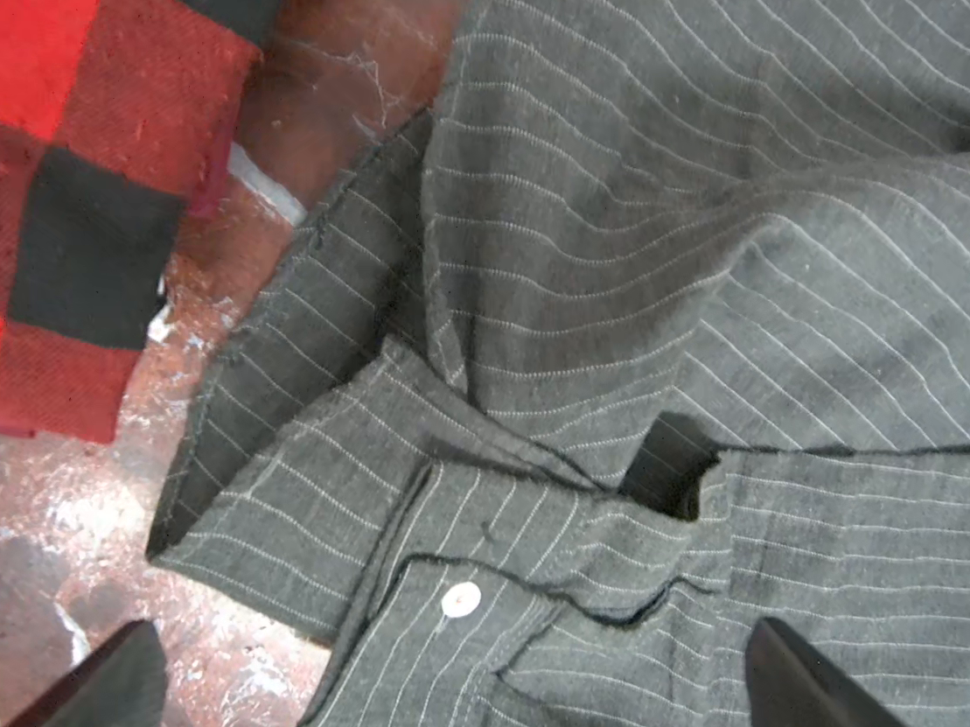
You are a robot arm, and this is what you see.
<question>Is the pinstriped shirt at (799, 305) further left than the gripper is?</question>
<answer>no</answer>
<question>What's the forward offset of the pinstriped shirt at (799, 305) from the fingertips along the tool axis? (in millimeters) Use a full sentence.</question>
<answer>The fingertips would come level with the pinstriped shirt at (799, 305) after a forward move of 113 millimeters.</answer>
